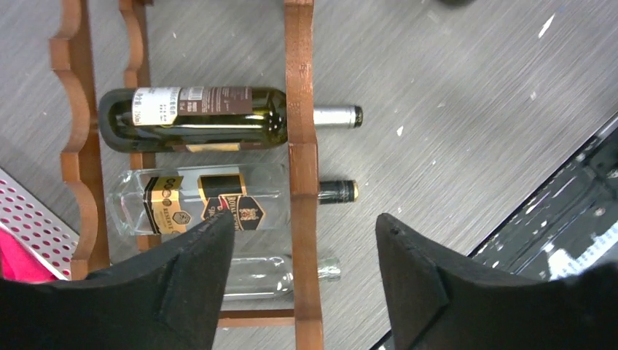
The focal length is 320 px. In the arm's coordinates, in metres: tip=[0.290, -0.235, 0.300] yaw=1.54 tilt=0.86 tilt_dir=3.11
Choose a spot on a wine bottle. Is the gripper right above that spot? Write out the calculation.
Wine bottle: pixel (155, 119)
Where the gripper would land: (304, 207)
Gap right in the image: about -0.158 m
Gap up in the image: about 0.076 m
Image right, in the arm's axes = (cos(yaw), sin(yaw)) = (cos(1.54), sin(1.54)) = (0.031, 1.000)
Image up, in the arm's axes = (-sin(yaw), cos(yaw)) = (-1.000, 0.031)
Move = gap right * image right + gap up * image up = -0.158 * (0.031, 1.000) + 0.076 * (-1.000, 0.031) = (-0.081, -0.156) m
Target = tip + move = (0.290, -0.235) + (-0.081, -0.156) = (0.209, -0.391) m
Distance to move = sqrt((-0.081)^2 + (-0.156)^2) = 0.176 m
Lined up (within 0.02 m)? 0.176 >= 0.02, so no
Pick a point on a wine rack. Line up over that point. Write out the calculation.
Wine rack: pixel (71, 43)
Where the gripper would land: (304, 207)
Gap right in the image: about -0.203 m
Gap up in the image: about 0.133 m
Image right, in the arm's axes = (cos(yaw), sin(yaw)) = (cos(1.54), sin(1.54)) = (0.031, 1.000)
Image up, in the arm's axes = (-sin(yaw), cos(yaw)) = (-1.000, 0.031)
Move = gap right * image right + gap up * image up = -0.203 * (0.031, 1.000) + 0.133 * (-1.000, 0.031) = (-0.139, -0.199) m
Target = tip + move = (0.290, -0.235) + (-0.139, -0.199) = (0.151, -0.434) m
Distance to move = sqrt((-0.139)^2 + (-0.199)^2) = 0.243 m
Lined up already (within 0.02 m)? 0.243 >= 0.02, so no
